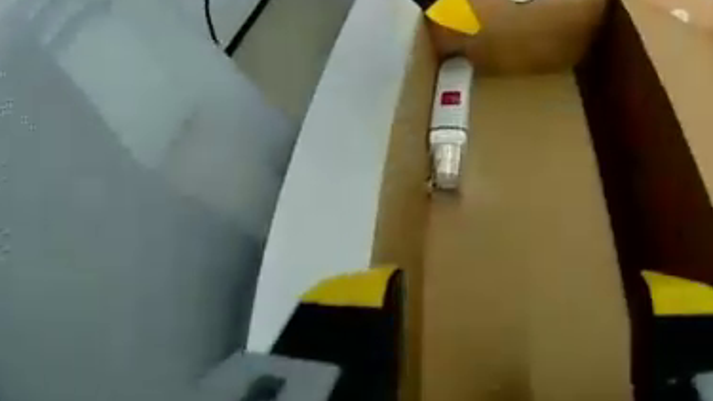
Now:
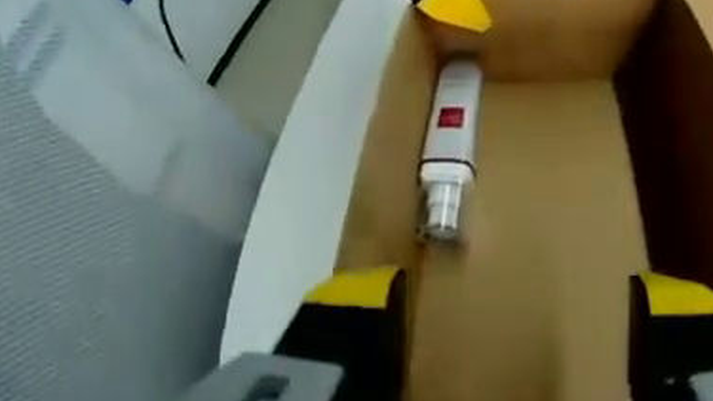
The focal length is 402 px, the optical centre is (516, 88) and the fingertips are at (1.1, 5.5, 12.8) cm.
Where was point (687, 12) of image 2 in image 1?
[629, 20]
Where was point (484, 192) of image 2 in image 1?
[476, 156]
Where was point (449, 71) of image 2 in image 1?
[448, 63]
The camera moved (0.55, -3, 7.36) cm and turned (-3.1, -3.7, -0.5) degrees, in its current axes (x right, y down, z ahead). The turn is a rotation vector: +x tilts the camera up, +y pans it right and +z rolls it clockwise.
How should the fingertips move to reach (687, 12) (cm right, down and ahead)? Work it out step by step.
Same point in image 1: (629, 20)
Lens distortion: too large to triangulate
Depth by eye ≈ 20.4 cm
Right of the camera ≈ 9.3 cm
Down from the camera ≈ -4.2 cm
From the fingertips = (right, down, depth) − fingertips = (9.3, -4.2, 20.4) − (1.1, 5.5, 12.8) = (8.2, -9.7, 7.6) cm
Would closing now pinch that exact spot? no
